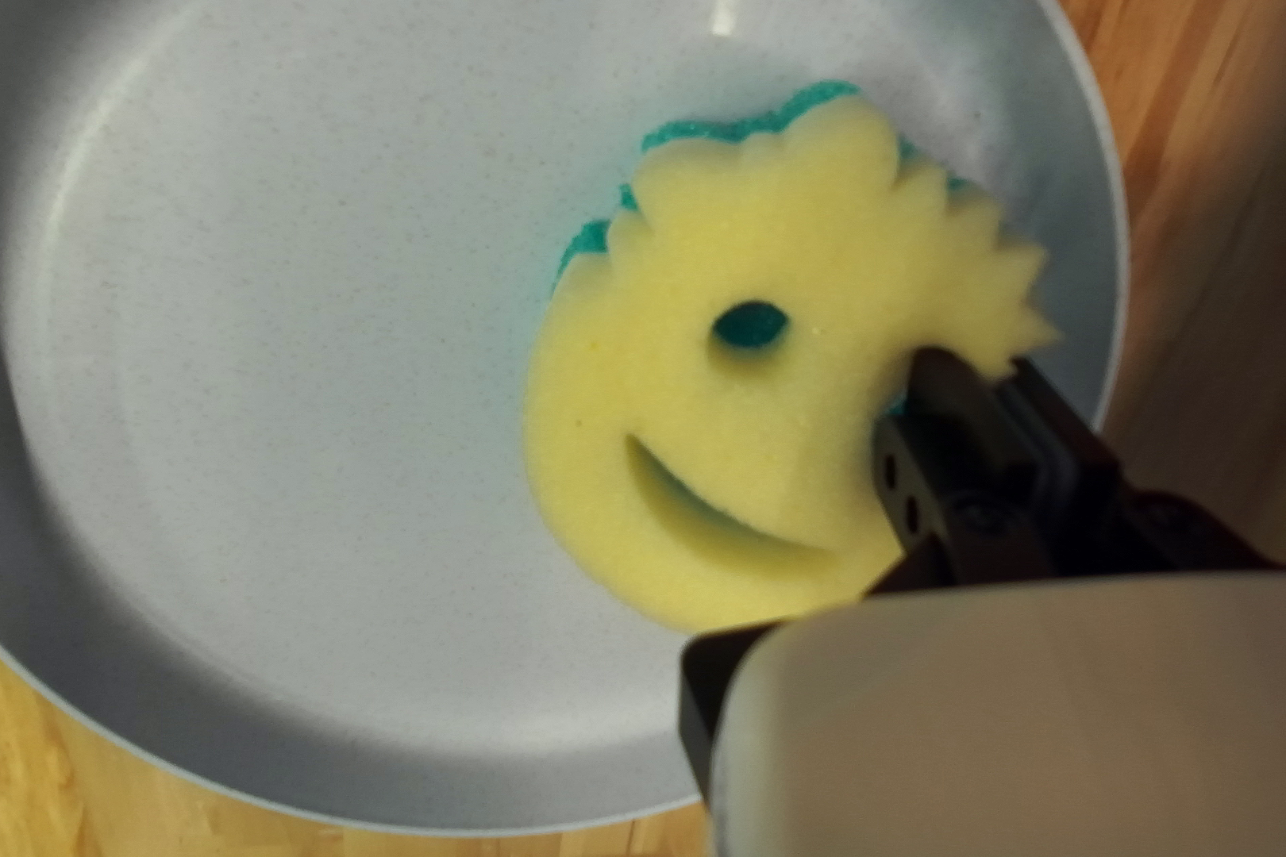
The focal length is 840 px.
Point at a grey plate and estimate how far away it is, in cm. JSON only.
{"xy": [232, 203], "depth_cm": 16.0}
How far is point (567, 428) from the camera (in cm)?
15.3
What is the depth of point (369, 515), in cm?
20.2
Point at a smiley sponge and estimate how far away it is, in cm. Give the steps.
Pixel: (799, 257)
Edge pixels: (604, 584), (912, 150)
Span in the image = sqrt((912 - 604)^2 + (584 - 150)^2) = 532 px
Physical span: about 9.6 cm
Depth = focal length * physical span / span in the image = 840 * 9.6 / 532 = 15.2 cm
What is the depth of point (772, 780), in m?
0.066
